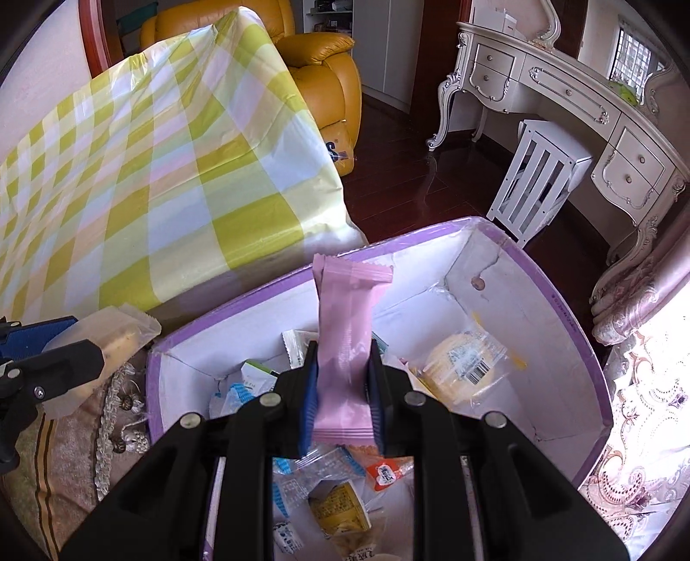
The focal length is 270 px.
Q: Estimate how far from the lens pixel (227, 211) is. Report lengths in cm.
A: 18.0 centimetres
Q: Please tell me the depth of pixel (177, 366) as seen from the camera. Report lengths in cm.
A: 17.3 centimetres
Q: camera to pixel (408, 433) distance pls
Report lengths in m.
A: 0.069 metres
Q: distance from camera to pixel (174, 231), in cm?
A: 17.0 centimetres
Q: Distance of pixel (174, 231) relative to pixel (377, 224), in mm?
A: 893 millimetres
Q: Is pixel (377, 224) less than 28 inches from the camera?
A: no
